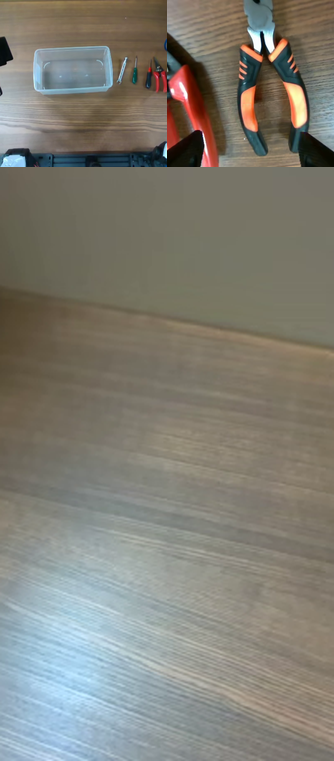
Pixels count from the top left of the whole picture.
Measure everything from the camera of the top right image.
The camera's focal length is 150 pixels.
My hand camera: how far up or down to the orange pliers at (248, 97) from my aim? (in meters) Answer in JSON. Positive means up. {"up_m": 0.016}
Sideways move to line up with the orange pliers at (248, 97), please. (in meters) Answer in JSON. Count left as positive. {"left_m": 0.001}
Is the orange pliers at (248, 97) still farther away than 0.01 m along the line the tool tip is pointing? Answer in JSON. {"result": true}
